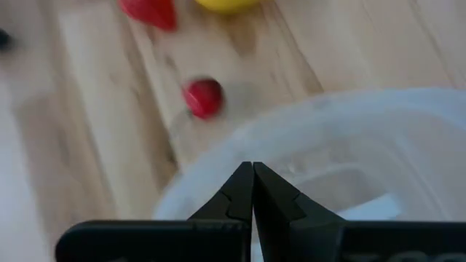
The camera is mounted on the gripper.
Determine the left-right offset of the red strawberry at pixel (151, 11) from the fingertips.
6.0cm to the left
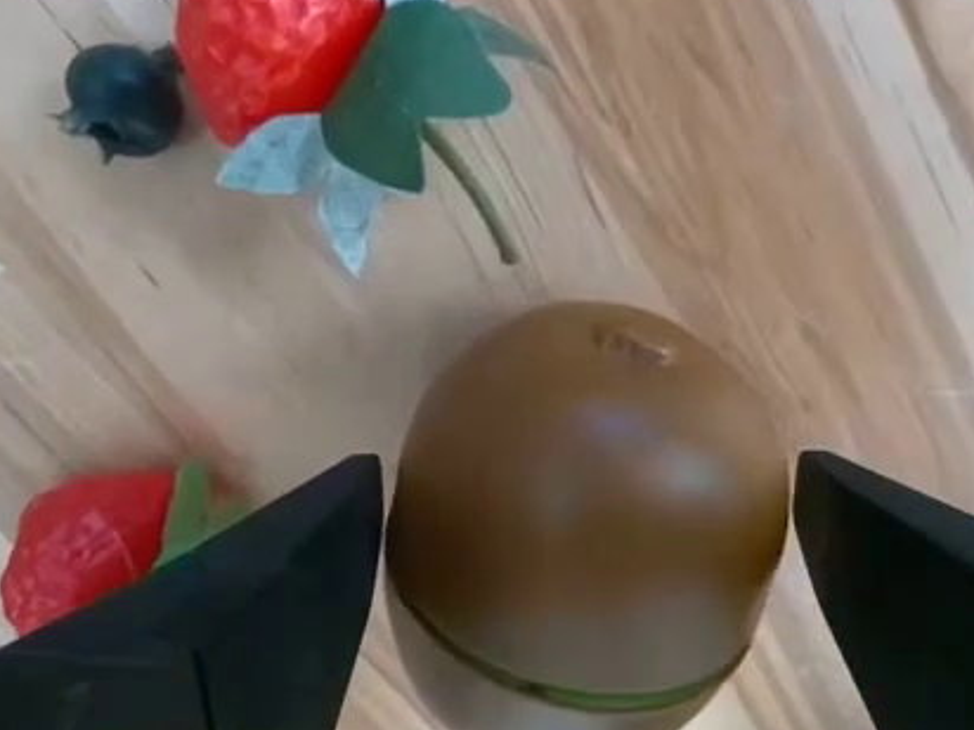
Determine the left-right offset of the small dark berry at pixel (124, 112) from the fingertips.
6.4cm to the left
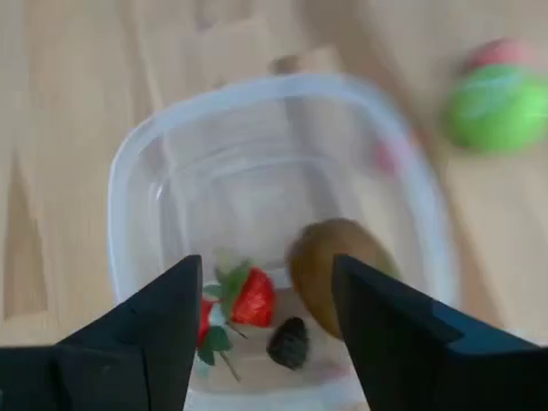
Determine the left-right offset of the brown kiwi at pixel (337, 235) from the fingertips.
4.2cm to the right
